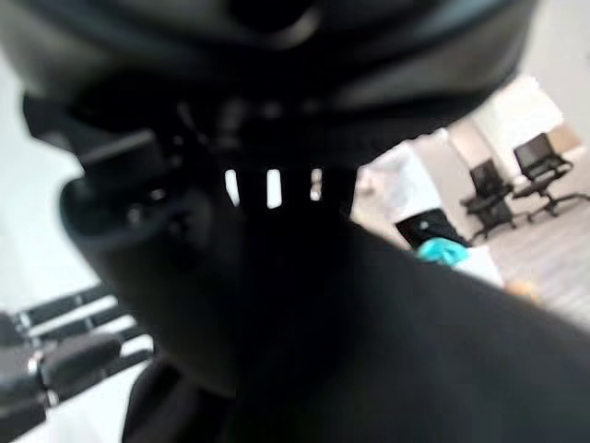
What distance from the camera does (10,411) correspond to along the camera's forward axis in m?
0.168

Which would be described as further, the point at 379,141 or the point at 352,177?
the point at 352,177

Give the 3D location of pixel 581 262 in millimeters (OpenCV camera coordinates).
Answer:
(1732, 190, 1659)

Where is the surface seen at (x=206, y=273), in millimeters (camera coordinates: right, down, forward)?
(-18, 9, 57)

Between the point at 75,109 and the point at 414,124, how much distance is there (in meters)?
0.066

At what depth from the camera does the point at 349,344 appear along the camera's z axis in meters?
0.054

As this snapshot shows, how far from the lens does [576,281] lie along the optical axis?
1505mm

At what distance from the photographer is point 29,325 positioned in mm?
202

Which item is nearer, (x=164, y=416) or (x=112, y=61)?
(x=112, y=61)

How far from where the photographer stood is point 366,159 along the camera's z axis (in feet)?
0.222

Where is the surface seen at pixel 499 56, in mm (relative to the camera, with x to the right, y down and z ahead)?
(39, -33, 52)

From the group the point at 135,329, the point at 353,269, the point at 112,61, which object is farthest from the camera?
the point at 135,329

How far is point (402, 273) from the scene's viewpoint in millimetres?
63

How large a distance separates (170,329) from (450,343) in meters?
0.056

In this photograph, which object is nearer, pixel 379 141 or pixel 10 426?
pixel 379 141

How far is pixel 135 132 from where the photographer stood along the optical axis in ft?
0.165

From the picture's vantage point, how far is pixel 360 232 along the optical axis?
0.249 ft

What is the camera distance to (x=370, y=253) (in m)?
0.068

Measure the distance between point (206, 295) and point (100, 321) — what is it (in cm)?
22.9

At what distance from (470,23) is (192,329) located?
7.8cm

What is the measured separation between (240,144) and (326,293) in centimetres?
3.8

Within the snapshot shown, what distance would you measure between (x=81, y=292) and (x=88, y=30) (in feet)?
0.819

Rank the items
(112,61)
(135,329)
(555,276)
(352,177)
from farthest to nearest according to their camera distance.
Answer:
(555,276)
(135,329)
(352,177)
(112,61)
